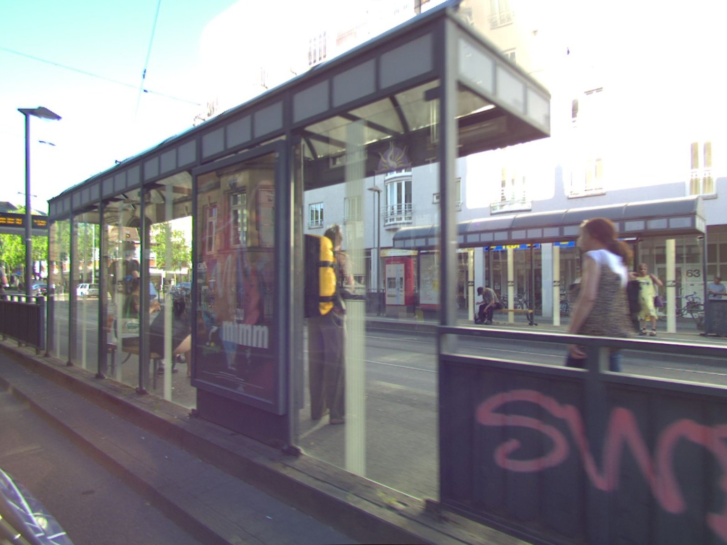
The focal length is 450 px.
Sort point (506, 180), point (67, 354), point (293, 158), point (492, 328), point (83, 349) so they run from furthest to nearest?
point (506, 180) > point (492, 328) > point (83, 349) > point (67, 354) > point (293, 158)

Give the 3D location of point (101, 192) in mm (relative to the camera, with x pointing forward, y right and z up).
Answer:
(5672, -3206, 953)

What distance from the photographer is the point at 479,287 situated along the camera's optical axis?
503 inches

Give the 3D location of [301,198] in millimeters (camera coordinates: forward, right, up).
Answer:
(3132, -421, 492)

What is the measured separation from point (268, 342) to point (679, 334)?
9351mm

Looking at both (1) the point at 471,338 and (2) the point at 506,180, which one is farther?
(2) the point at 506,180

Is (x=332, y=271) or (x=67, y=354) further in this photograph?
(x=67, y=354)

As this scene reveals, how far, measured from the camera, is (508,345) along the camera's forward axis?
33.5 ft

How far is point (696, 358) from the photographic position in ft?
26.1

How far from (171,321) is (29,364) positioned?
4.22 m

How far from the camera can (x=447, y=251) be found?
7.60 feet

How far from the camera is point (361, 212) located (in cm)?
272

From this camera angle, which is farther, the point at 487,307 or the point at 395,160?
the point at 487,307

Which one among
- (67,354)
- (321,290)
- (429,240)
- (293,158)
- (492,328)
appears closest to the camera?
(429,240)

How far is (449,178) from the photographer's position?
2232 millimetres

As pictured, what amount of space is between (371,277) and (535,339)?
8.43 m

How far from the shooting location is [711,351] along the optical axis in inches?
315

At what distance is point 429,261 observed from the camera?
2.35m

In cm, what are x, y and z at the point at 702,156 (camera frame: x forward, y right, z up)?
(1570, 1207, 403)

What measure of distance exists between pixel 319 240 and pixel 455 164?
145 centimetres

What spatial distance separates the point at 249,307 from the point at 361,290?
62.9 ft

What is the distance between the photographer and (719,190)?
50.2ft

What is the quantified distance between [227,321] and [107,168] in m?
12.3
